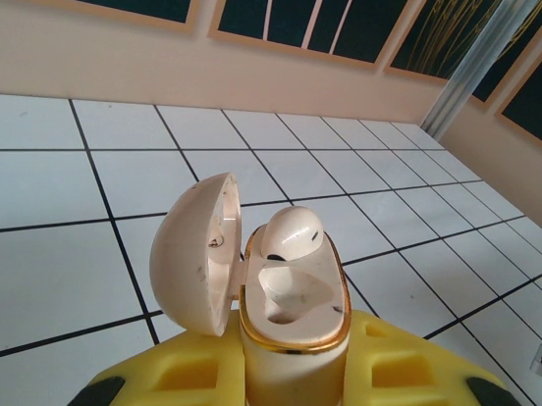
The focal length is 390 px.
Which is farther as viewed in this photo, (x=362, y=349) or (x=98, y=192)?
(x=98, y=192)

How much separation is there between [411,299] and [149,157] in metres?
0.318

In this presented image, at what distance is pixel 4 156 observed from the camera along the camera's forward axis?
13.77 inches

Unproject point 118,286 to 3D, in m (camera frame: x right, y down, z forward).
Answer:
(-0.114, 0.063, 0.294)

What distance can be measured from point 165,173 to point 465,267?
385 millimetres

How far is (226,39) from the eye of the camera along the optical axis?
1.633ft

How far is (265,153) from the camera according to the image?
519mm

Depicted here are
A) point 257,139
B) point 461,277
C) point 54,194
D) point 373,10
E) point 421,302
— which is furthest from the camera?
point 373,10

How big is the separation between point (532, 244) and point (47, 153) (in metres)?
0.688

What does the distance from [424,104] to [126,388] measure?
34.73 inches

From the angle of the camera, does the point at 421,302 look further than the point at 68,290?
Yes

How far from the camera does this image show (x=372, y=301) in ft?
1.246

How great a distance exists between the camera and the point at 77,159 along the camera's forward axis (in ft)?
1.253

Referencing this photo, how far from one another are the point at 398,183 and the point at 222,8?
35.6cm

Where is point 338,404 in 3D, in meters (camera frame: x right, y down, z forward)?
(0.013, 0.039, 0.076)

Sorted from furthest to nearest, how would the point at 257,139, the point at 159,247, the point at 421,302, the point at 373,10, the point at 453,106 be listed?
the point at 453,106 → the point at 373,10 → the point at 257,139 → the point at 421,302 → the point at 159,247

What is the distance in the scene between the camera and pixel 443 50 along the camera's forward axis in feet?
2.406

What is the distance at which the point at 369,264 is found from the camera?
42.3cm

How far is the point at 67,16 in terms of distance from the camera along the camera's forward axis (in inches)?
15.50

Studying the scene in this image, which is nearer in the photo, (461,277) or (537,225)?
(461,277)

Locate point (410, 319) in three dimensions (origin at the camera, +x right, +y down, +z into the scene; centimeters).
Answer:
(13.8, 11.5, 38.0)

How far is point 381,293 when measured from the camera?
393mm

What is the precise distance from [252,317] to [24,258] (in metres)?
0.275
